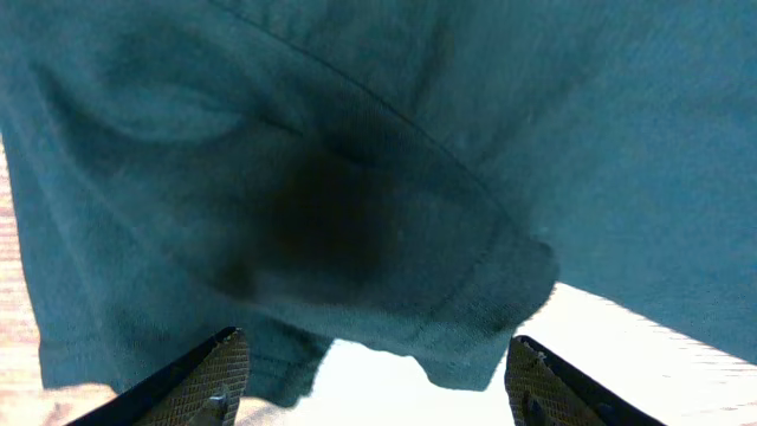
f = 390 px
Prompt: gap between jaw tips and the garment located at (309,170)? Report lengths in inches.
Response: 2.6

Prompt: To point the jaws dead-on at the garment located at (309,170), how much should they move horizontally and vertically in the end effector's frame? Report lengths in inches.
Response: 0.9 to the left / 1.1 up

